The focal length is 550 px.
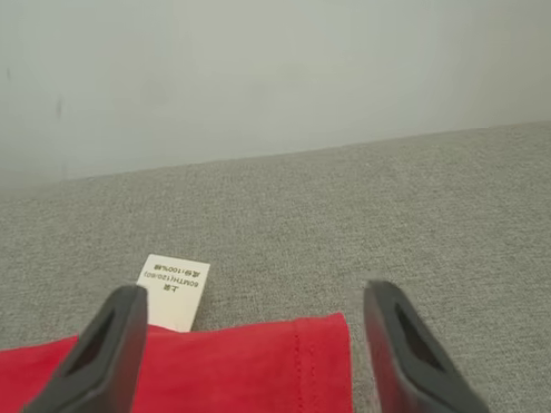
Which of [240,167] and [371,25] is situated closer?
[240,167]

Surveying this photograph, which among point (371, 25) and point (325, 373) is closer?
point (325, 373)

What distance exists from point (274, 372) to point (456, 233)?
0.127 metres

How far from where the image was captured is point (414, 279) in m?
0.228

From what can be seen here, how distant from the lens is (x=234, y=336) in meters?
0.186

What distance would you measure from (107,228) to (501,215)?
0.645 ft

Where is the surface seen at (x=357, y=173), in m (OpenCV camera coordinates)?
(0.048, -0.019, 0.314)

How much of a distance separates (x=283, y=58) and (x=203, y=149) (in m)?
0.109

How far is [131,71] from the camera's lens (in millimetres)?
459

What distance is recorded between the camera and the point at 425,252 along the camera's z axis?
245 mm

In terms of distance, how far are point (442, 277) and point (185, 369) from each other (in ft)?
0.380

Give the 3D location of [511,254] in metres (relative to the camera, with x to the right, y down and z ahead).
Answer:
(0.106, 0.021, 0.242)

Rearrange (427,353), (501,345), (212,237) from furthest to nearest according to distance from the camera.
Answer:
(212,237), (501,345), (427,353)

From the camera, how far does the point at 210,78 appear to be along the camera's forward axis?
46.9 centimetres

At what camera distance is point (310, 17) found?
45.2cm

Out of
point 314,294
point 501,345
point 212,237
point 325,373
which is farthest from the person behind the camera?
point 212,237

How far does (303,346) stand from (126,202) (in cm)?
15.6

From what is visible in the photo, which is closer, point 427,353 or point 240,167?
point 427,353

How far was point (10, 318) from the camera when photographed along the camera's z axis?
217 mm

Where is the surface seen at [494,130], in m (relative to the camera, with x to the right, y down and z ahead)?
(0.148, -0.051, 0.371)

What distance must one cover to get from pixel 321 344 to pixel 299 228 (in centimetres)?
9.1

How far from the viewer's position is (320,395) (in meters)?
0.168

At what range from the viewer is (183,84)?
0.469 metres
